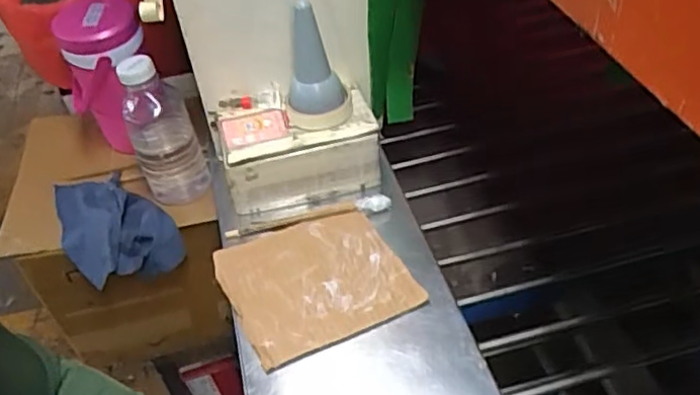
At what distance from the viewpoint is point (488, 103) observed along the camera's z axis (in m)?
1.05

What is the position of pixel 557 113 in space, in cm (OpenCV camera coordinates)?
(33.7, -13.5, 102.5)

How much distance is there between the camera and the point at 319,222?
31.04 inches

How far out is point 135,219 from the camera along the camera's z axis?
0.94m

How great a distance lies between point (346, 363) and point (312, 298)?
0.09 m

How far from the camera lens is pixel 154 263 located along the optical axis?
923 mm

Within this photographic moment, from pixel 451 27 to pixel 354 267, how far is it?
0.38 metres

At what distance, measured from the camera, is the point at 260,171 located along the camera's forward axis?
786 millimetres

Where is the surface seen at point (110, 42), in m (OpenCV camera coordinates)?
(-0.359, -0.233, 0.950)

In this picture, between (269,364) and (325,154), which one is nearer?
(269,364)

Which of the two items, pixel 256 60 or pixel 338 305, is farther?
pixel 256 60

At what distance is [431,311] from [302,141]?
266 millimetres

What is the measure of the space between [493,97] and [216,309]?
0.59m

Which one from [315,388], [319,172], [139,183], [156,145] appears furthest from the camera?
[139,183]

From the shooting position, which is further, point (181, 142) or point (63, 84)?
point (63, 84)

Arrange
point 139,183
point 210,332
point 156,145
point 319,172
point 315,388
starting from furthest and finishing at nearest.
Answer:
1. point 210,332
2. point 139,183
3. point 156,145
4. point 319,172
5. point 315,388

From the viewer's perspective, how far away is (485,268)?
927 millimetres

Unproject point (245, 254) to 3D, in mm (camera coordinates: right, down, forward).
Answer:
(-126, 69, 758)

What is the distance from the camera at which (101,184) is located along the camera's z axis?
3.338 feet

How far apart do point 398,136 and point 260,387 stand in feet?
1.66

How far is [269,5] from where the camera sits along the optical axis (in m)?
0.76

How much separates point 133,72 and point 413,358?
0.53 m

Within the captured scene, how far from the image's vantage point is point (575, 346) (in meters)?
1.05
